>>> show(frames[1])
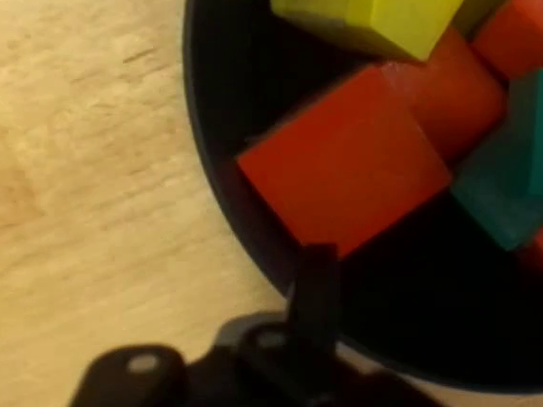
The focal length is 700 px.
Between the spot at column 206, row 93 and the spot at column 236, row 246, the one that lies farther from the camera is the spot at column 236, row 246.
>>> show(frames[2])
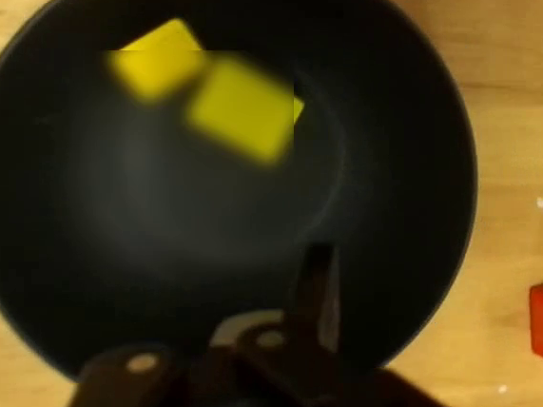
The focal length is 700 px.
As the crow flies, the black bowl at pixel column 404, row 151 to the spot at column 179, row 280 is 11.0 centimetres.
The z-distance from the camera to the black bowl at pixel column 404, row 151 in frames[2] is 28.3 centimetres.
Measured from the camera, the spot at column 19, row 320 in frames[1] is 25.7 centimetres away.
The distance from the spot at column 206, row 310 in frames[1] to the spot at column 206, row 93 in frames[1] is 9.6 centimetres.
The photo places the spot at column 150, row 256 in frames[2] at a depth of 30.8 centimetres.
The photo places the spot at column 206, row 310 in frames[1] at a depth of 24.9 centimetres.
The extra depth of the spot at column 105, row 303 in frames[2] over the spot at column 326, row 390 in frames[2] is 18.9 centimetres.
